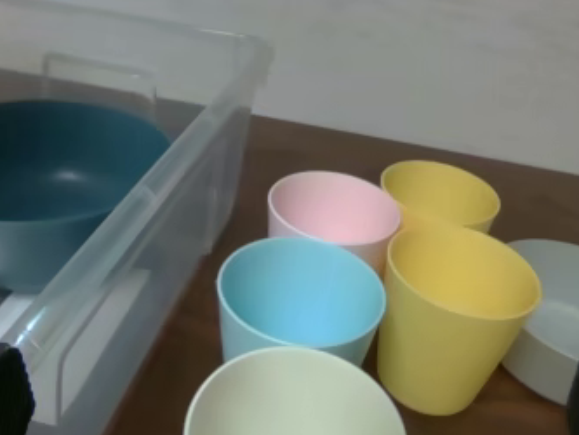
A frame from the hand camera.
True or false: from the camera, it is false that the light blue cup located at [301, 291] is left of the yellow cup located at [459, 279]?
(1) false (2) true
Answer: (1) false
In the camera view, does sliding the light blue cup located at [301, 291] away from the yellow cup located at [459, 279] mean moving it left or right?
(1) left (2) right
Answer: (1) left
